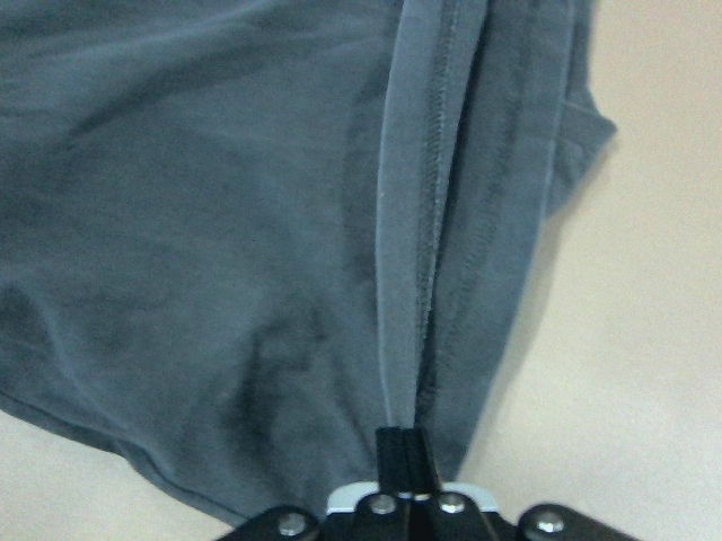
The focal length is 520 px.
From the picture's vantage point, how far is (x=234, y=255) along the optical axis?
0.671ft

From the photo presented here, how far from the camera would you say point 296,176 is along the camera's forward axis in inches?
8.39

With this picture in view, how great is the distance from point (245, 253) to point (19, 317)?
0.292ft

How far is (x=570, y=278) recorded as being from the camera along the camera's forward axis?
0.210 meters

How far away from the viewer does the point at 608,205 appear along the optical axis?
22.0cm

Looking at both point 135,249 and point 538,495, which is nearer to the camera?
point 538,495

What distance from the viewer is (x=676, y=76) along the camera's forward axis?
0.795ft

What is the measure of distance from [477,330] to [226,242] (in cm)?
10.2

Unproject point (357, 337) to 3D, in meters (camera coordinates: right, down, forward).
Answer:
(-0.002, 0.025, 0.189)

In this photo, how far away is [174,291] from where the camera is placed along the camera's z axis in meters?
0.202

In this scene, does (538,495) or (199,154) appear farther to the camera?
(199,154)

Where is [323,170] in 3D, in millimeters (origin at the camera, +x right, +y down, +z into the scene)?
(-16, -40, 213)

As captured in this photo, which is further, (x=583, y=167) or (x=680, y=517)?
(x=583, y=167)

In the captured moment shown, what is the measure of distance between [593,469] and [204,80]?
0.220 meters

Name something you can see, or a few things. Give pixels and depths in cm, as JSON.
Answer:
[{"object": "clothes", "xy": [202, 224], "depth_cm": 21.0}]

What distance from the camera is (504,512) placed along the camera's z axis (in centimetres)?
18.2

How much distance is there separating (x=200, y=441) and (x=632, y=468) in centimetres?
15.4

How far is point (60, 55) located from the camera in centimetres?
22.9
